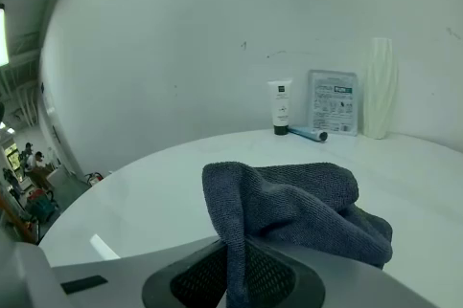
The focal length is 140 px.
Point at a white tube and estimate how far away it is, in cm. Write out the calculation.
Position in the image: (278, 108)
Edges: (279, 81), (279, 134)
Apparent size = 134 - 81 = 53 px
Actual size ≈ 10.9 cm
Depth = focal length × actual size / apparent size = 140 × 10.9 / 53 = 28.8 cm
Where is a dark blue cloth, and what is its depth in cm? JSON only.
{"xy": [300, 202], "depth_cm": 10.1}
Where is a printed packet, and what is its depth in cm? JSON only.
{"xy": [331, 102], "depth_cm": 27.3}
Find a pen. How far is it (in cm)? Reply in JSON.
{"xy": [308, 131], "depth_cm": 27.2}
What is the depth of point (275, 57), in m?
0.285
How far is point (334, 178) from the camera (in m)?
0.107
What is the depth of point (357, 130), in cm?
26.0
